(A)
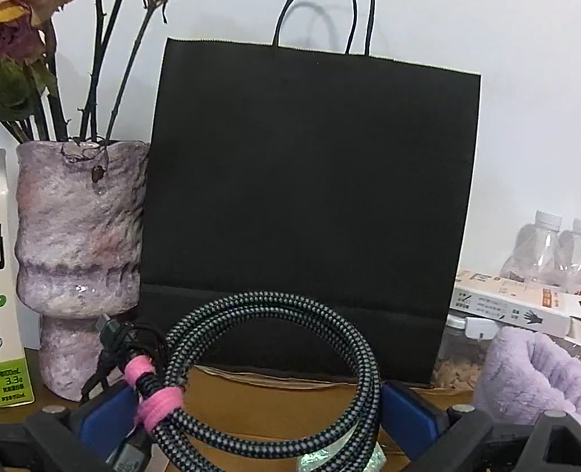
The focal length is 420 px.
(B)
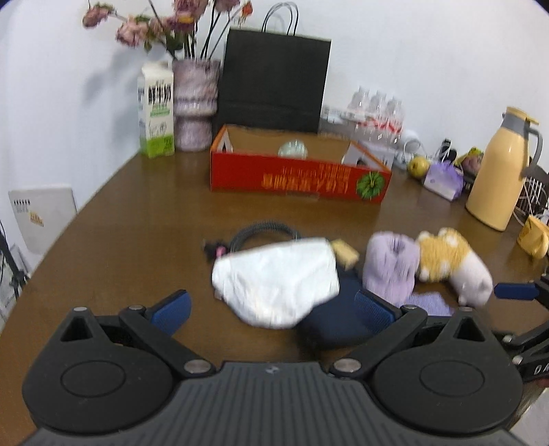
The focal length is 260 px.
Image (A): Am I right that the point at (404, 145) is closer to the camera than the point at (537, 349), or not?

No.

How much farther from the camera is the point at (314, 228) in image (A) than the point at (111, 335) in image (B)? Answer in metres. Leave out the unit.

0.245

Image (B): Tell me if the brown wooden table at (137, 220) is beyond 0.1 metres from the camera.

Yes.

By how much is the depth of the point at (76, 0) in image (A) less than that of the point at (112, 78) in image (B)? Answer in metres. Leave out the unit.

0.172

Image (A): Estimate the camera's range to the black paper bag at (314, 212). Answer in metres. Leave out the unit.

0.322

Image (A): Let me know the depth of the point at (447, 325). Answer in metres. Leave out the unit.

0.343

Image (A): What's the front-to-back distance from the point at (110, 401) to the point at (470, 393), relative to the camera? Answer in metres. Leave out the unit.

0.208

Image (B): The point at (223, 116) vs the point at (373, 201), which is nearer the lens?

point at (373, 201)

